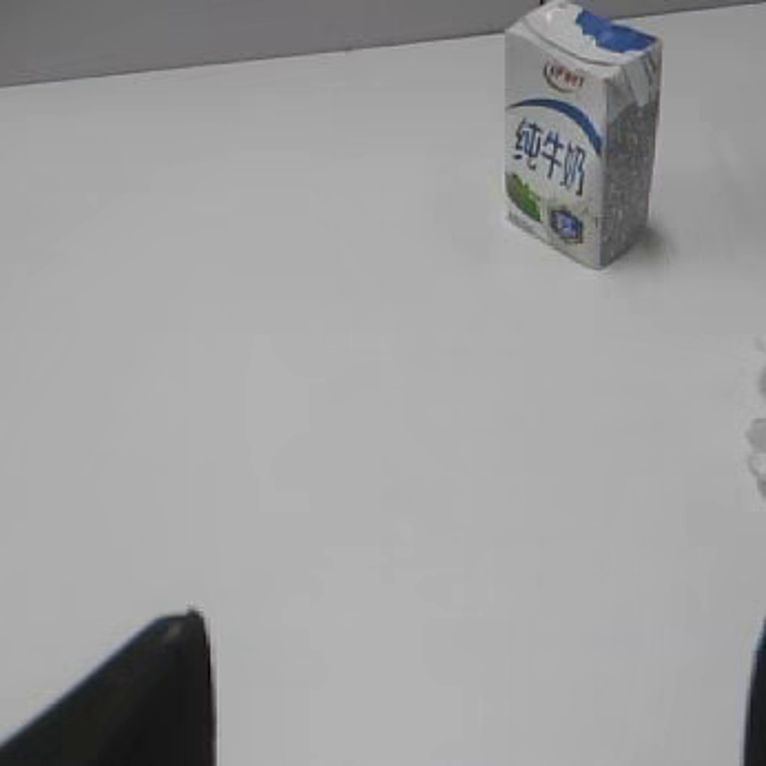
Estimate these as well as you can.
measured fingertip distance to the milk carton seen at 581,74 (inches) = 14.7
